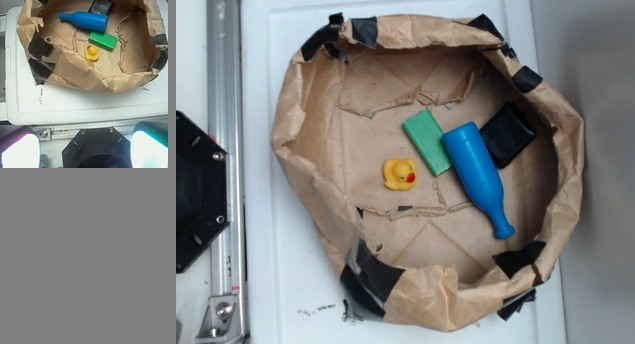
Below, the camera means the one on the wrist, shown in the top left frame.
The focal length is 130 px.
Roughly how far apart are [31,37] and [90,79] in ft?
0.361

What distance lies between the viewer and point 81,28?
0.311 metres

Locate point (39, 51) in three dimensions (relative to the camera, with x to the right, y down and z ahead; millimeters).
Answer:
(-65, -48, 187)

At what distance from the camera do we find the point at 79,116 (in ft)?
0.938

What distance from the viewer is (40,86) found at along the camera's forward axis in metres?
0.296

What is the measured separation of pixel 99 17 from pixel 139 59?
0.131 meters

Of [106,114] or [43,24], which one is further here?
[106,114]

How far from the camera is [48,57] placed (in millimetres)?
191

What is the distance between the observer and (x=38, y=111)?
0.289 m

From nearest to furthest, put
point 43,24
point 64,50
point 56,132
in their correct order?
point 64,50 → point 43,24 → point 56,132

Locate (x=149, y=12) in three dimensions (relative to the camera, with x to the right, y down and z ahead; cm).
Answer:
(10.7, -11.6, 20.4)

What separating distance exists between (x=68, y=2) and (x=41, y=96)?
0.231 meters

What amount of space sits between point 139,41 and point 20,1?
0.311 metres

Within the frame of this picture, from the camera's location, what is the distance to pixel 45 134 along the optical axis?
0.281 m

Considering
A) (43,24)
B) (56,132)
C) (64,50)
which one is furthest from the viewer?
(56,132)

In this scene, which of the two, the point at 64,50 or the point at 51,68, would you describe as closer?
the point at 64,50

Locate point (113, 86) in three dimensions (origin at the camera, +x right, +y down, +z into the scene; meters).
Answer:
(0.043, 0.004, 0.184)

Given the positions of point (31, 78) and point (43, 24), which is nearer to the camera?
point (43, 24)

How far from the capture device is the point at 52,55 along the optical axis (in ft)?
0.614

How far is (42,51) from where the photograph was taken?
0.185 metres

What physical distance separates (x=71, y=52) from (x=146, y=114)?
0.219m

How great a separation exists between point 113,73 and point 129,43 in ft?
0.268

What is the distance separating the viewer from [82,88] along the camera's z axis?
0.219 metres
